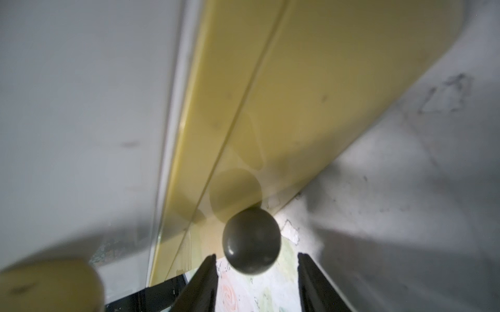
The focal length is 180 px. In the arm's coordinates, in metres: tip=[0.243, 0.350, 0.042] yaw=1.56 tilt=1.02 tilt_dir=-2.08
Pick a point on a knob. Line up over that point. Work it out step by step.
Knob: pixel (251, 240)
Going straight down, the gripper lands at: (289, 246)
Error right in the picture ≈ 0.014 m, after correcting for the viewing angle (in raw pixels, the point is left of the landing spot)
Error up in the picture ≈ 0.019 m
Picture right, in the arm's axes = (cos(yaw), sin(yaw)) = (cos(1.56), sin(1.56)) = (0.011, 1.000)
Picture up, in the arm's axes = (-sin(yaw), cos(yaw)) = (-1.000, 0.011)
Move = error right × picture right + error up × picture up = 0.014 × (0.011, 1.000) + 0.019 × (-1.000, 0.011) = (-0.019, 0.014) m
New position = tip + move = (0.243, 0.350) + (-0.019, 0.014) = (0.224, 0.364) m
Length of the move = √((-0.019)² + 0.014²) = 0.024 m
Lined up before moving (within 0.02 m)? 0.024 ≥ 0.02, so no
